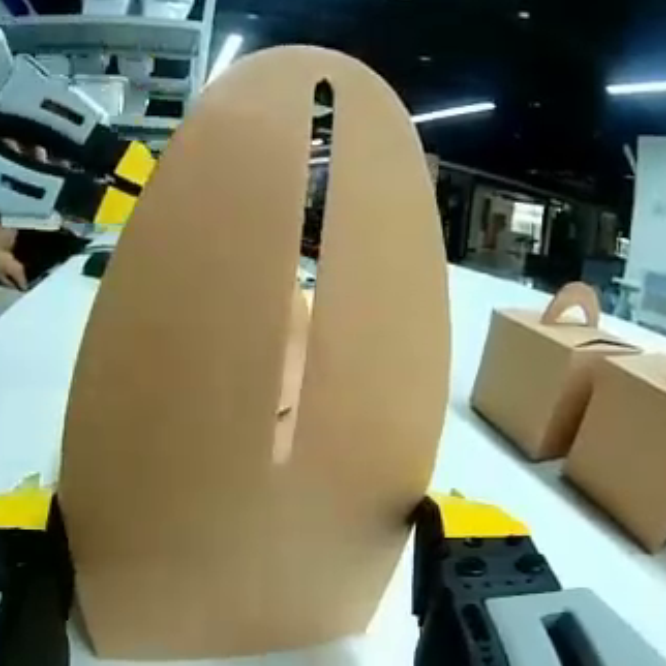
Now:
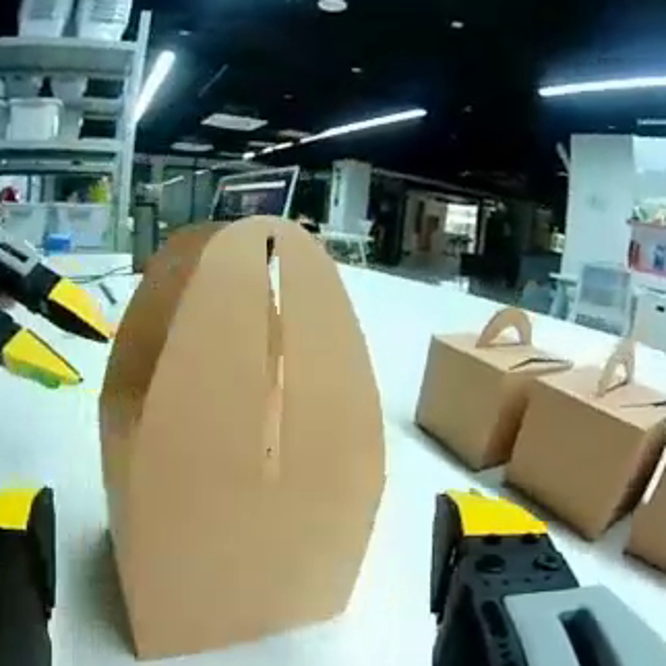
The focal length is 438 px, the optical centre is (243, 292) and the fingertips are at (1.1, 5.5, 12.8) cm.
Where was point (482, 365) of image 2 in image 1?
[548, 341]
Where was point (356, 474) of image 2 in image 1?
[406, 441]
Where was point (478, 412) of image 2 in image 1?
[538, 397]
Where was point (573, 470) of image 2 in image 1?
[637, 468]
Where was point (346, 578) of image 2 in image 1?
[377, 579]
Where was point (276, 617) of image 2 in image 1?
[283, 621]
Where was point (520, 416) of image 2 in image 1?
[584, 403]
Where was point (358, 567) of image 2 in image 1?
[393, 568]
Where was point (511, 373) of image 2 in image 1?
[578, 351]
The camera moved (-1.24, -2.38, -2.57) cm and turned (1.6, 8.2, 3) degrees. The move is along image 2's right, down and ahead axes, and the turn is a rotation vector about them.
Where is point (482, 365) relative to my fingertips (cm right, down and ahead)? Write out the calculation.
Same point in image 1: (548, 341)
Lens distortion: too large to triangulate
Depth by eye ≈ 28.5 cm
Right of the camera ≈ 17.6 cm
Down from the camera ≈ 5.3 cm
Offset = (right, down, depth) - fingertips = (17.6, 5.3, 28.5) - (1.1, 5.5, 12.8) = (16.5, -0.2, 15.7) cm
Between the fingers? no
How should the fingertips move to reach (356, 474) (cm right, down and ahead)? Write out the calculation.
Same point in image 1: (406, 441)
Lens distortion: too large to triangulate
Depth by eye ≈ 13.7 cm
Right of the camera ≈ 3.9 cm
Down from the camera ≈ 6.2 cm
Offset = (right, down, depth) - fingertips = (3.9, 6.2, 13.7) - (1.1, 5.5, 12.8) = (2.8, 0.7, 0.9) cm
Between the fingers? maybe
